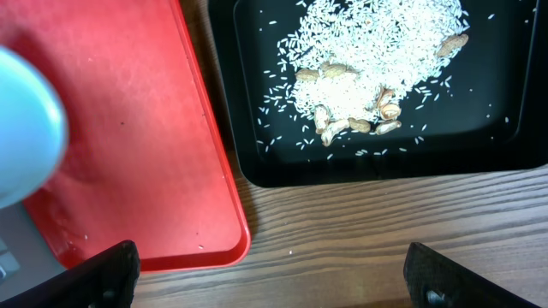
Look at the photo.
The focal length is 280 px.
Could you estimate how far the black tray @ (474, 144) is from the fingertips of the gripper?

I estimate 25.9 cm.

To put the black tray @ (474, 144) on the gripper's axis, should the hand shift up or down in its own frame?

Move the gripper down.

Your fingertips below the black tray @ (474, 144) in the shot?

Yes.

